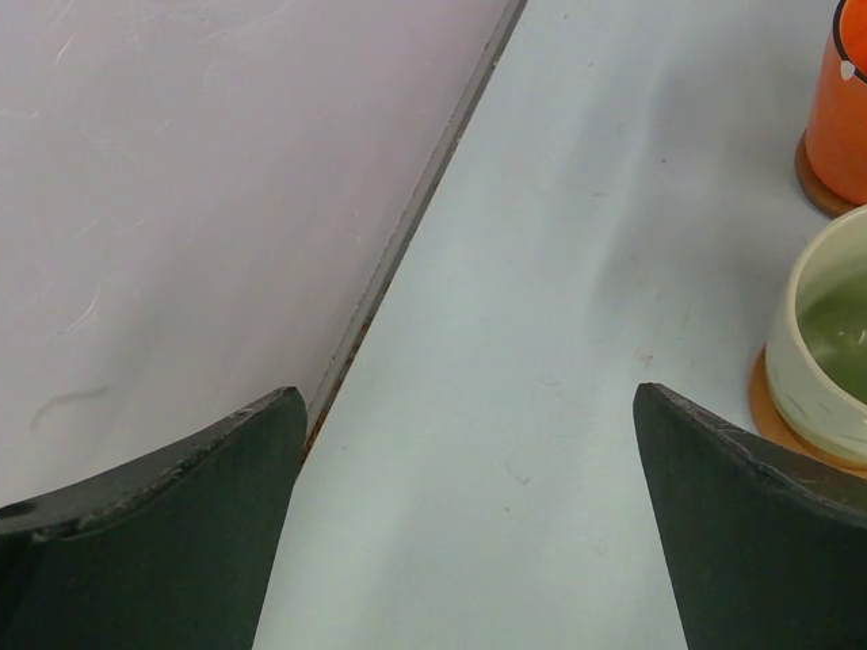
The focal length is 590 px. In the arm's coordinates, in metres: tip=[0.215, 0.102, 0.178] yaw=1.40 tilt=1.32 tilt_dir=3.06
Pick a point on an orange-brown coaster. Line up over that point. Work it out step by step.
Orange-brown coaster: pixel (825, 199)
Where the gripper would land: (578, 496)
Offset right in the picture ~ 0.145 m
Offset up in the picture ~ 0.143 m
Picture right, in the arm's axes = (cos(yaw), sin(yaw)) = (cos(1.40), sin(1.40)) = (0.170, 0.985)
Picture up, in the arm's axes = (-sin(yaw), cos(yaw)) = (-0.985, 0.170)
Move = offset right * picture right + offset up * picture up = 0.145 * (0.170, 0.985) + 0.143 * (-0.985, 0.170) = (-0.116, 0.167) m
New position = tip + move = (0.215, 0.102) + (-0.116, 0.167) = (0.099, 0.269) m
Length of the move = sqrt((-0.116)**2 + 0.167**2) = 0.203 m
Lined up before moving (within 0.02 m)? 0.203 >= 0.02, so no
